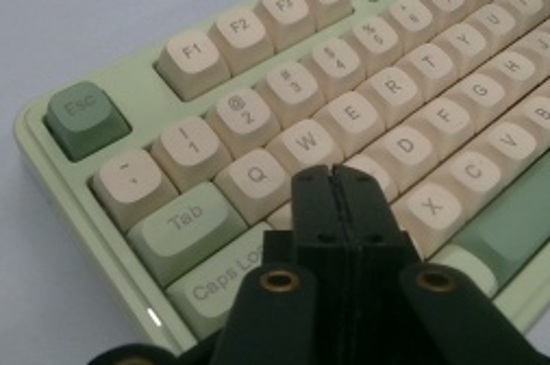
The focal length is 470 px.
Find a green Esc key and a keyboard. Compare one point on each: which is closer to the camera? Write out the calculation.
Green Esc key: pixel (85, 124), depth ≈ 13.1 cm
Keyboard: pixel (444, 64), depth ≈ 16.2 cm
Compare the depths: 13.1 < 16.2
Closer: green Esc key
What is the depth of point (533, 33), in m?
0.176
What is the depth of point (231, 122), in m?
0.138
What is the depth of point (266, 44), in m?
0.158
